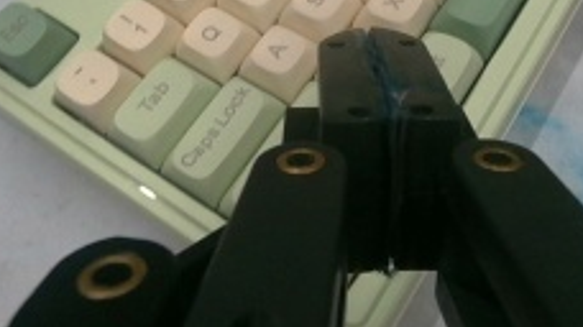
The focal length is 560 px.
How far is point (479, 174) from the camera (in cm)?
7.5
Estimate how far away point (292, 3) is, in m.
0.152
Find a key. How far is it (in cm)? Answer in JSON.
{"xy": [279, 52], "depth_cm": 14.6}
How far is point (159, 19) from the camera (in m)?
0.151
